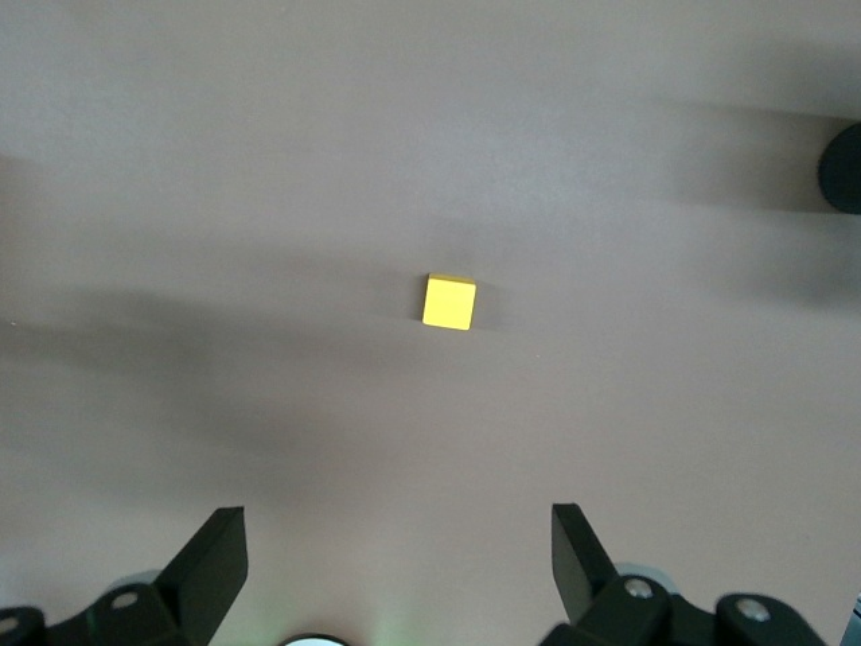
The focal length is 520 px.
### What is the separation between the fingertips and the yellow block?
15.2 inches.

